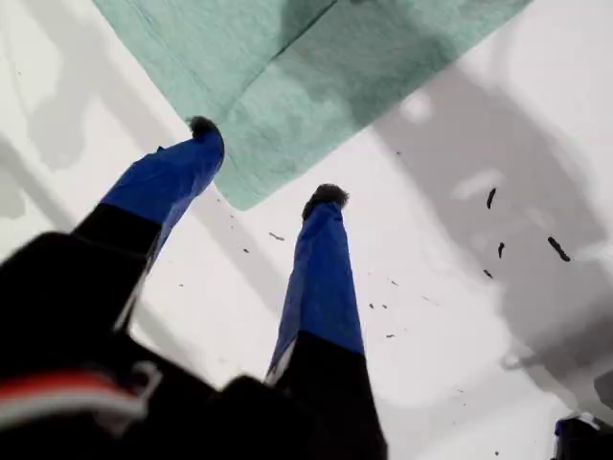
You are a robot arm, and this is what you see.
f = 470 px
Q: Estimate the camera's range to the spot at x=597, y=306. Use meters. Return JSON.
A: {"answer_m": 0.226}
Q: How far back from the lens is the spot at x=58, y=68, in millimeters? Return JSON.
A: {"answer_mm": 309}
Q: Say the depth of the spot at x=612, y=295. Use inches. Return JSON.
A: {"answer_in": 8.6}
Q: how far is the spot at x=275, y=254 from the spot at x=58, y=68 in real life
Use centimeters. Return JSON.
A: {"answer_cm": 18.6}
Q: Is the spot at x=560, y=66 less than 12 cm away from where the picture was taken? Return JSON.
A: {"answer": false}
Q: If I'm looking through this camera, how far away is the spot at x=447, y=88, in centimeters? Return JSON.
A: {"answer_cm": 20.0}
